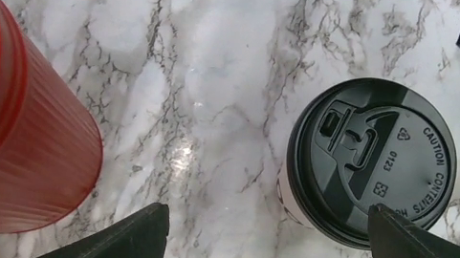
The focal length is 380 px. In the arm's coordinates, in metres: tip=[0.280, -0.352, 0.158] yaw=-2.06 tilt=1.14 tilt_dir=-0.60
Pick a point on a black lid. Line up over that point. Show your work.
Black lid: at (370, 142)
Going straight down, the gripper lands at: (231, 235)
Offset right in the image: about 0.055 m
Offset up in the image: about 0.037 m
Image right, in the arm's axes = (cos(yaw), sin(yaw)) = (cos(-2.06), sin(-2.06)) = (-0.470, -0.883)
Image up, in the arm's axes = (-sin(yaw), cos(yaw)) = (0.883, -0.470)
Move = offset right * image right + offset up * image up = 0.055 * (-0.470, -0.883) + 0.037 * (0.883, -0.470) = (0.007, -0.066) m
Target = tip + move = (0.280, -0.352) + (0.007, -0.066) = (0.287, -0.418) m
Distance to move = sqrt(0.007^2 + (-0.066)^2) = 0.066 m
Lined up already (within 0.02 m)? 0.066 >= 0.02, so no
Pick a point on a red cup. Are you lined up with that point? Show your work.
Red cup: at (36, 137)
Going straight down, the gripper lands at: (231, 235)
Offset right in the image: about -0.096 m
Offset up in the image: about 0.034 m
Image right, in the arm's axes = (cos(yaw), sin(yaw)) = (cos(-2.06), sin(-2.06)) = (-0.470, -0.883)
Image up, in the arm's axes = (-sin(yaw), cos(yaw)) = (0.883, -0.470)
Move = offset right * image right + offset up * image up = -0.096 * (-0.470, -0.883) + 0.034 * (0.883, -0.470) = (0.075, 0.069) m
Target = tip + move = (0.280, -0.352) + (0.075, 0.069) = (0.355, -0.283) m
Distance to move = sqrt(0.075^2 + 0.069^2) = 0.102 m
Lined up (within 0.02 m)? 0.102 >= 0.02, so no
